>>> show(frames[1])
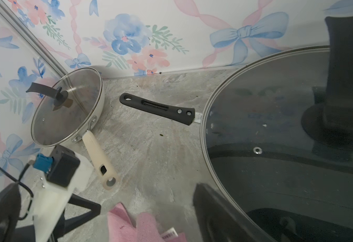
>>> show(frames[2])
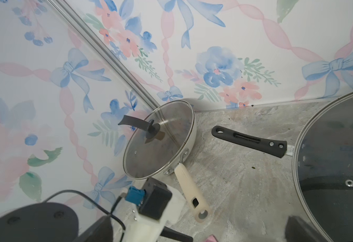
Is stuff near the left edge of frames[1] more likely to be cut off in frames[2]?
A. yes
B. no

B. no

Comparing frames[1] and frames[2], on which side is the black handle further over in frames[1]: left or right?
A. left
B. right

A. left

